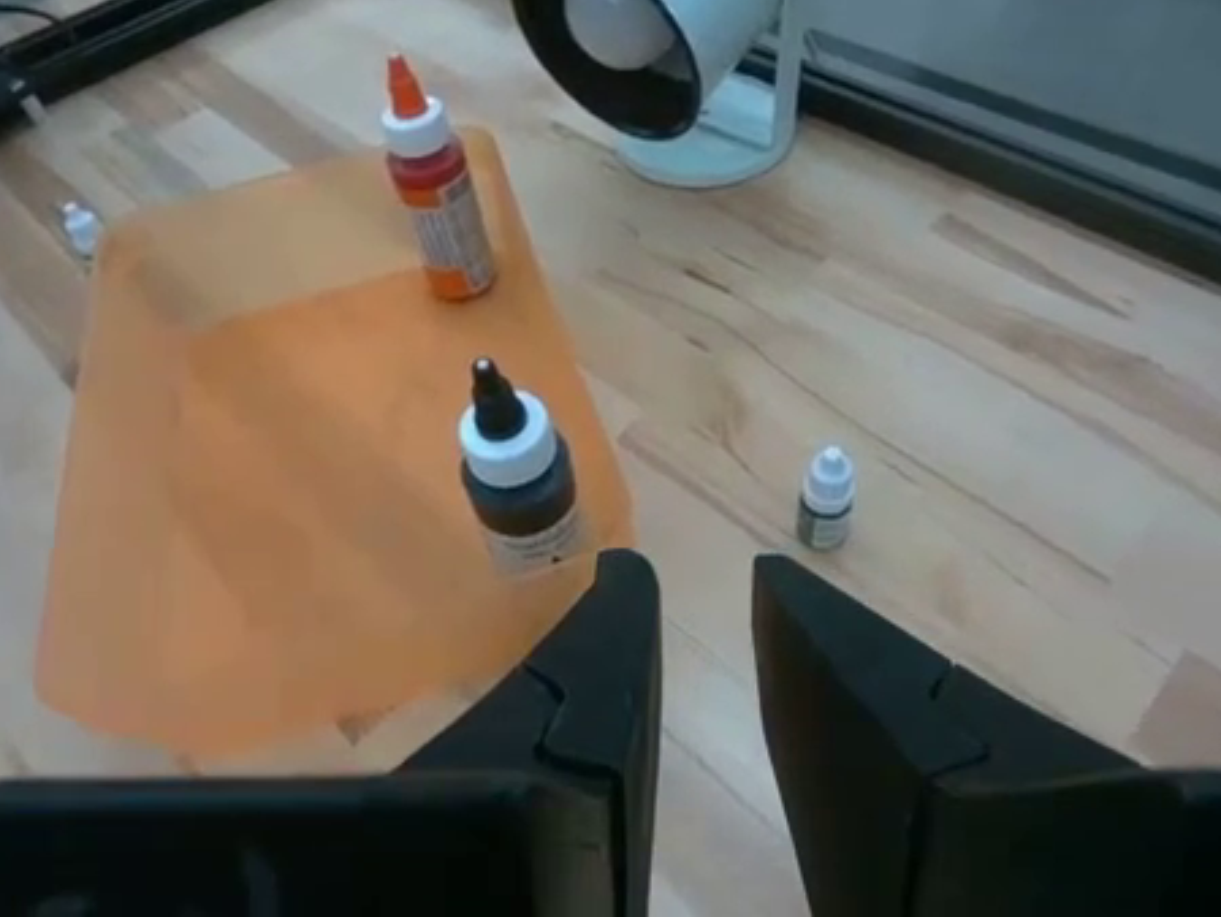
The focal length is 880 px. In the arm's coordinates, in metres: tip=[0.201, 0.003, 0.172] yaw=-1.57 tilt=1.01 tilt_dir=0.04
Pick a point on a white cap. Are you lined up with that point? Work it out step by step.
White cap: pixel (826, 492)
Going straight down, the gripper lands at: (706, 893)
Error right in the image ≈ 0.049 m
Error up in the image ≈ 0.124 m
Image right, in the arm's axes = (cos(yaw), sin(yaw)) = (cos(-1.57), sin(-1.57)) = (0.001, -1.000)
Image up, in the arm's axes = (-sin(yaw), cos(yaw)) = (1.000, 0.001)
Move = error right × image right + error up × image up = 0.049 × (0.001, -1.000) + 0.124 × (1.000, 0.001) = (0.124, -0.049) m
Target = tip + move = (0.201, 0.003) + (0.124, -0.049) = (0.325, -0.046) m
Distance to move = √(0.124² + (-0.049)²) = 0.133 m
Lined up (within 0.02 m)? 0.133 ≥ 0.02, so no
